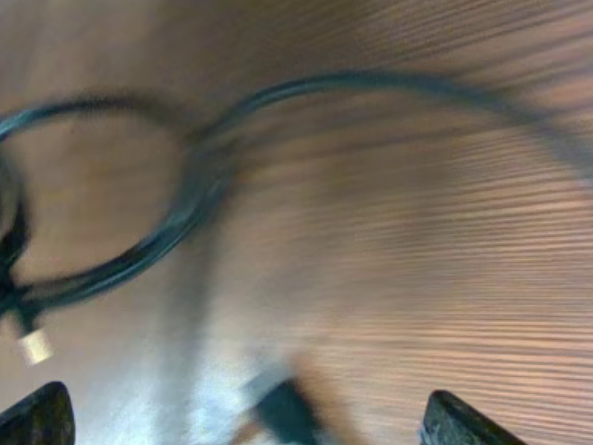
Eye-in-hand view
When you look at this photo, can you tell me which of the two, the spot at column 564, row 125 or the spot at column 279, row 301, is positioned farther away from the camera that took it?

The spot at column 279, row 301.

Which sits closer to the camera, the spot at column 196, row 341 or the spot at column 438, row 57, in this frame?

The spot at column 438, row 57.

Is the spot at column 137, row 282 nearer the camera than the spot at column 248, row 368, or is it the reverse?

The spot at column 248, row 368.

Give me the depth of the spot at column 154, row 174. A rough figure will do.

27 centimeters.

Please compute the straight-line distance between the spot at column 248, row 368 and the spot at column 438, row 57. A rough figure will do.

16 centimeters.

